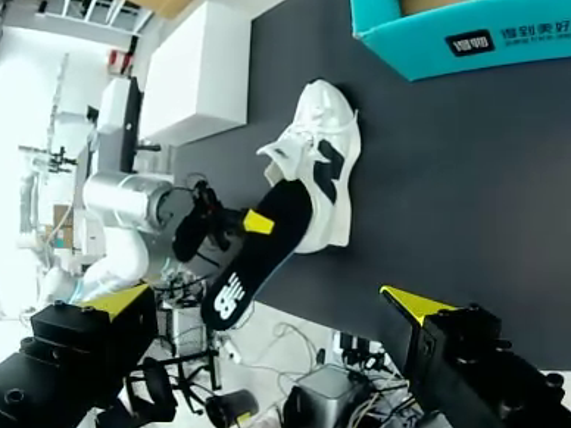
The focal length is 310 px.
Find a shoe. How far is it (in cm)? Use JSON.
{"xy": [317, 150], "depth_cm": 46.8}
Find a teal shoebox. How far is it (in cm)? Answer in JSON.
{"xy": [509, 19], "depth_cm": 21.7}
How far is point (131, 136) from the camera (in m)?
1.69
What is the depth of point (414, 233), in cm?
41.1
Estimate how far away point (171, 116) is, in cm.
73.0
